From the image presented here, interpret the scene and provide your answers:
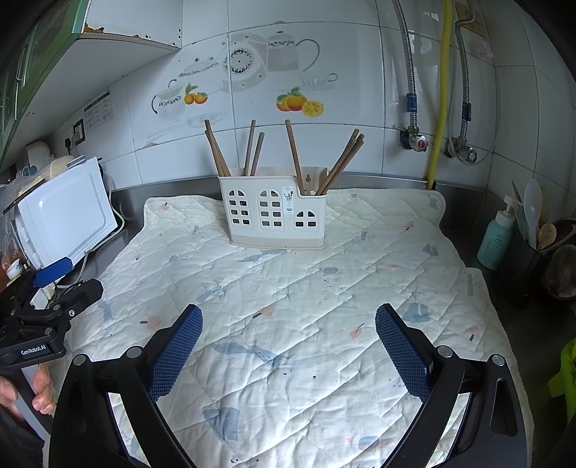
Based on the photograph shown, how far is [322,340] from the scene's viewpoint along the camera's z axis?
9.92 inches

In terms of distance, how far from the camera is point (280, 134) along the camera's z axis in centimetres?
44.0

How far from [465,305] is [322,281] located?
24.3 centimetres

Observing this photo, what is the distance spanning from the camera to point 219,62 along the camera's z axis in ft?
1.153

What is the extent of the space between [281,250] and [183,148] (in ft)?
1.190

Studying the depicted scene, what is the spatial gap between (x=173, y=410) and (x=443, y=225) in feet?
2.095

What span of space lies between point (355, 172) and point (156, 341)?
0.486 metres

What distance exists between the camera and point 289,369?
22.0 cm

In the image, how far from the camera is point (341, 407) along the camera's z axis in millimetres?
175

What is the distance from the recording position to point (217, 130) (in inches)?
17.61

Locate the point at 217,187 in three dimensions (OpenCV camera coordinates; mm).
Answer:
(-167, -137, 501)

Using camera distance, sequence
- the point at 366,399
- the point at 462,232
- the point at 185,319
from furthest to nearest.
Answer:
the point at 462,232
the point at 366,399
the point at 185,319

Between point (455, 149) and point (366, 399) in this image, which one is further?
point (455, 149)

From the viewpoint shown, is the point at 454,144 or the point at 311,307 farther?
the point at 454,144

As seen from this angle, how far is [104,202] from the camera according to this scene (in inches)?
19.12

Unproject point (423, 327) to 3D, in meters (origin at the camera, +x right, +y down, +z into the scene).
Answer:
(0.182, 0.111, 0.242)

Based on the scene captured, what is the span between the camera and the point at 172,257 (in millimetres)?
412
